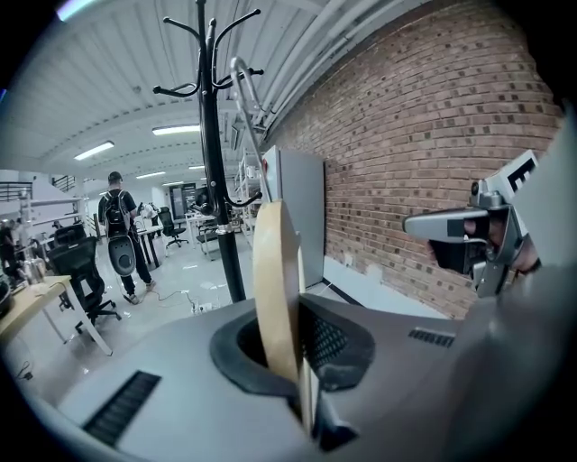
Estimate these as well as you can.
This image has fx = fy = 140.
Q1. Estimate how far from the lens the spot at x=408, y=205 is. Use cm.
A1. Its depth is about 71.5 centimetres.

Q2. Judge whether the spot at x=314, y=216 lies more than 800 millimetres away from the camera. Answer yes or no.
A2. yes

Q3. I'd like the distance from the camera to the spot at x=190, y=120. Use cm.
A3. About 187.6 centimetres.

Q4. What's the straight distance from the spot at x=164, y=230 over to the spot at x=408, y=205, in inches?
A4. Roughly 180.9 inches in a straight line.

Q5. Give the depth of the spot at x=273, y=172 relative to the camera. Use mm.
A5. 1144 millimetres, roughly.

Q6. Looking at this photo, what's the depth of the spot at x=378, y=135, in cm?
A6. The camera is 79.1 centimetres from the spot at x=378, y=135.

